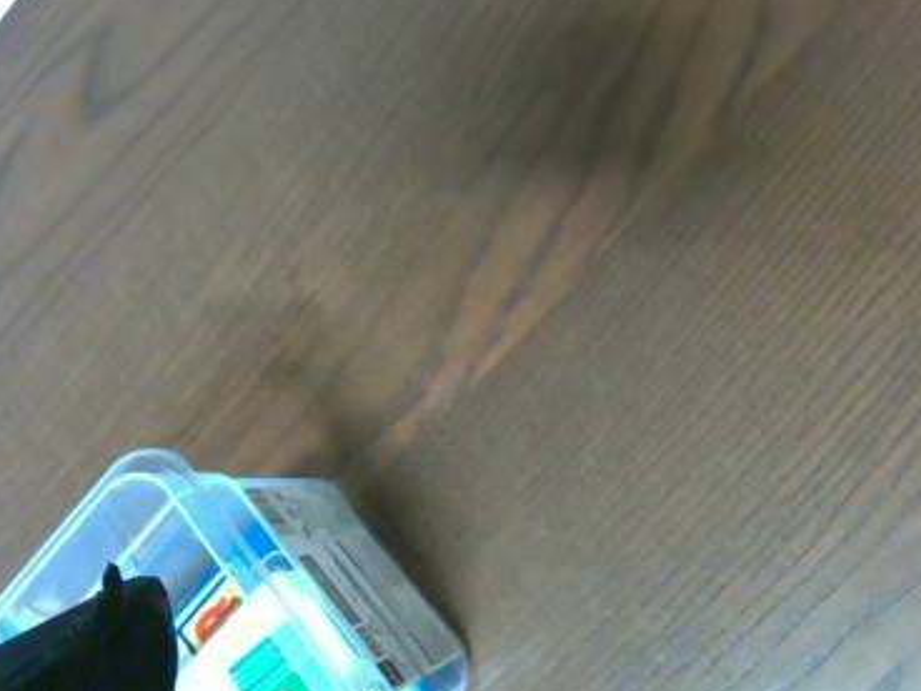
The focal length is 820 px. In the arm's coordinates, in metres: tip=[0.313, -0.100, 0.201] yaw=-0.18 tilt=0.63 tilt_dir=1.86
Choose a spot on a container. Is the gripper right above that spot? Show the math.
Container: pixel (321, 654)
Where the gripper would land: (757, 519)
Gap right in the image ≈ -0.137 m
Gap up in the image ≈ -0.044 m
Image right, in the arm's axes = (cos(yaw), sin(yaw)) = (cos(-0.18), sin(-0.18)) = (0.984, -0.179)
Image up, in the arm's axes = (-sin(yaw), cos(yaw)) = (0.179, 0.984)
Move = gap right × image right + gap up × image up = -0.137 × (0.984, -0.179) + (-0.044) × (0.179, 0.984) = (-0.143, -0.019) m
Goal = tip + move = (0.313, -0.100) + (-0.143, -0.019) = (0.170, -0.119) m
Distance to move = √((-0.143)² + (-0.019)²) = 0.144 m
Lined up (within 0.02 m)? 0.144 ≥ 0.02, so no
